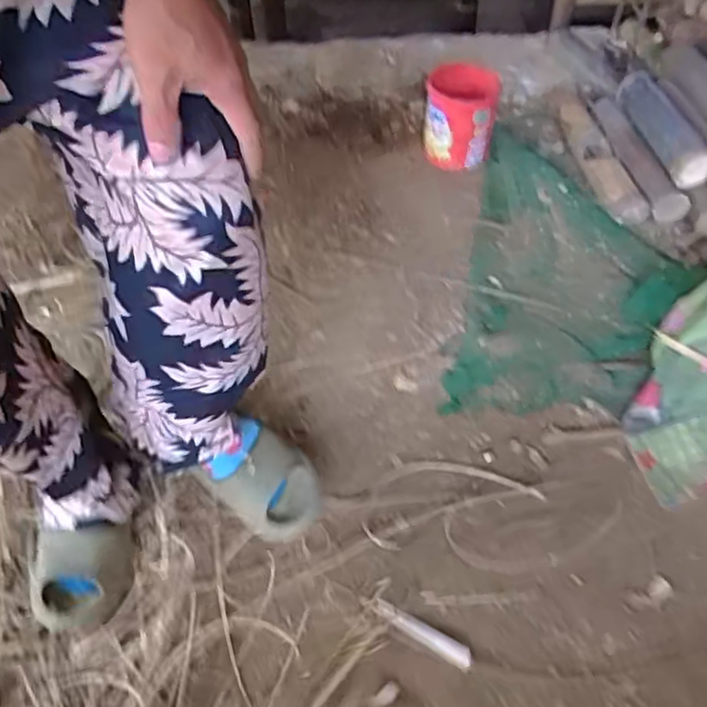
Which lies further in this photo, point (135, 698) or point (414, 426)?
point (414, 426)

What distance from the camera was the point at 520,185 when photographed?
1317 mm

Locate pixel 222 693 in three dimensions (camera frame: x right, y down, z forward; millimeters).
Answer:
(-147, 382, 772)

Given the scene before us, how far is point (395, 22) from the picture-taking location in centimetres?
203.6

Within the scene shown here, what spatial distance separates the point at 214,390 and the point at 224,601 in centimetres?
32.2

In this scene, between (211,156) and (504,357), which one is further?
(504,357)

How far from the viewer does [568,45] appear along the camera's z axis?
4.997 ft

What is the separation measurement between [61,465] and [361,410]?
441 mm

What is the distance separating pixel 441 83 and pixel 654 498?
83.5cm

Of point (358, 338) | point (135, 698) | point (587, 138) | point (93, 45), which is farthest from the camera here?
point (587, 138)

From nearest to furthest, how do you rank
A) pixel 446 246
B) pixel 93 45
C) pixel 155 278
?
pixel 93 45 → pixel 155 278 → pixel 446 246

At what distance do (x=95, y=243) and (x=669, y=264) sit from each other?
0.953 metres

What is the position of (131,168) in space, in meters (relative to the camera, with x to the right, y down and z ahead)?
(-0.154, -0.128, 0.476)

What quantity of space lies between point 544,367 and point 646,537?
287 mm

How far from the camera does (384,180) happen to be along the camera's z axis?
4.427 ft

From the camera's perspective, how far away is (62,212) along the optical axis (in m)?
1.322

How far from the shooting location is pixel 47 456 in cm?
69.7

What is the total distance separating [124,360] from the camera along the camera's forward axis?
62.8 cm

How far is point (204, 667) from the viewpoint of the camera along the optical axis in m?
0.792

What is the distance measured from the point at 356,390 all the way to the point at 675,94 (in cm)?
86.9

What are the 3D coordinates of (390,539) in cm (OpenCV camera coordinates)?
(4.7, 23.7, 87.6)

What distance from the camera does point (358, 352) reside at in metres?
1.090

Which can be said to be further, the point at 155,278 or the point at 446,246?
the point at 446,246
